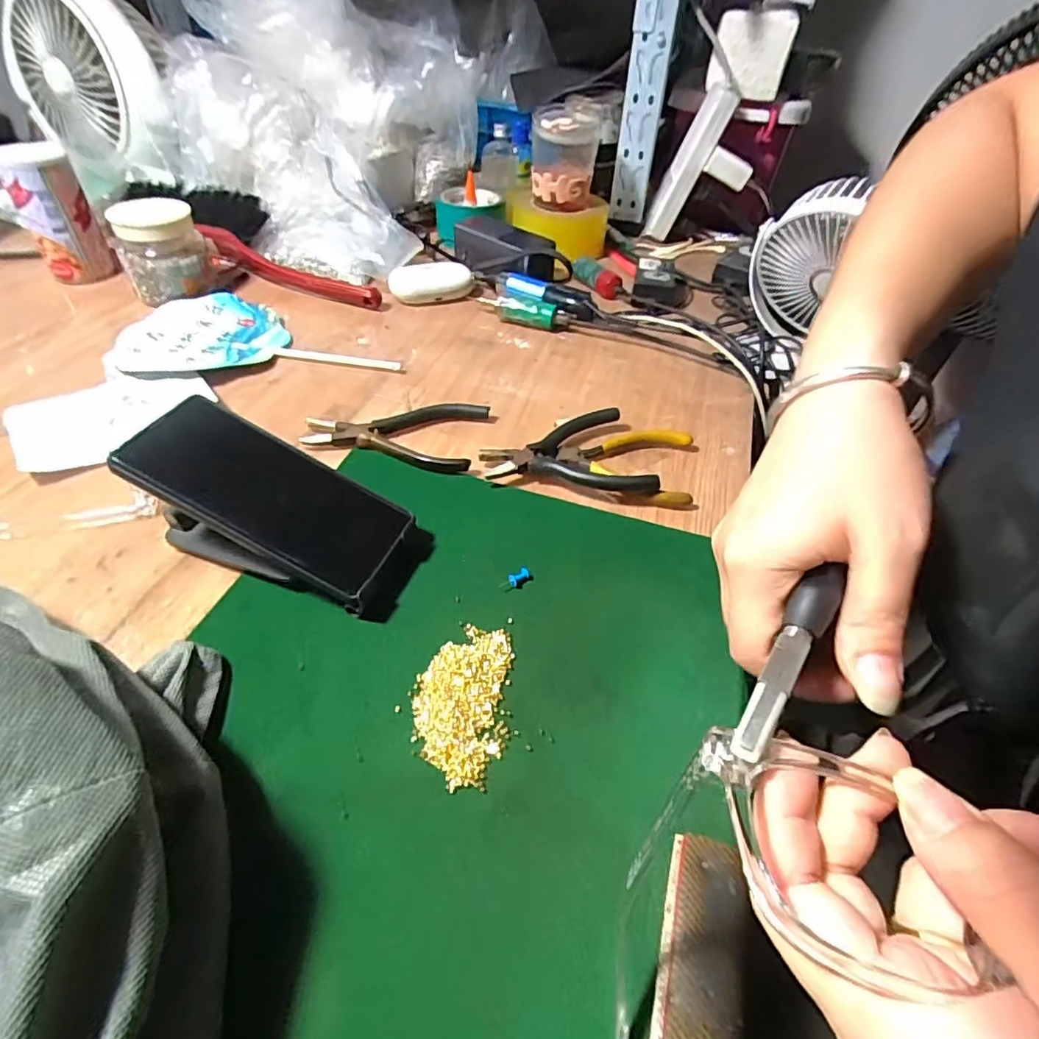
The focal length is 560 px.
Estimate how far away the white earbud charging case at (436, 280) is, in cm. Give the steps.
Opposite edges: (388, 288), (474, 277)
Actual size ≈ 10.1 cm
Apparent size = √((474 - 388)² + (288 - 277)²) = 87 px
Depth = focal length × actual size / apparent size = 560 × 10.1 / 87 = 65.0 cm
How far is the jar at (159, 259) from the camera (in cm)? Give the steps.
Opposite edges: (143, 198), (181, 298)
Actual size ≈ 11.6 cm
Apparent size = √((181 - 143)² + (298 - 198)²) = 107 px
Depth = focal length × actual size / apparent size = 560 × 11.6 / 107 = 60.7 cm
